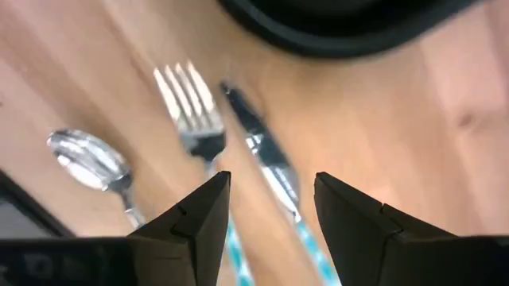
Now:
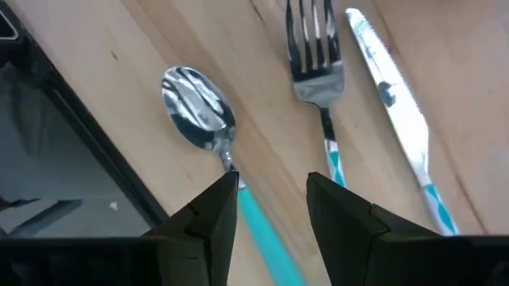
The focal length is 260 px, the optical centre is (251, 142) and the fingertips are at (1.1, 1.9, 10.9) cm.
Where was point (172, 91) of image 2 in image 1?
[64, 155]
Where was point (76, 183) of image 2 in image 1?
out of view
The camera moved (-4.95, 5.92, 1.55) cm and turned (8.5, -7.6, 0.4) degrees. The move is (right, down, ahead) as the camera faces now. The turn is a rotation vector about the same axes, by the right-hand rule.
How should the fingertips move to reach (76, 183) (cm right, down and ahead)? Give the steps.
Same point in image 1: out of view, so can't triangulate
Depth by eye ~ 20.7 cm
Right of the camera ~ -14.1 cm
Down from the camera ~ 3.3 cm
From the fingertips = (right, down, depth) - fingertips = (-14.1, 3.3, 20.7) - (1.1, 1.9, 10.9) = (-15.2, 1.4, 9.8) cm
If I closed now, would that point be between the fingertips? no
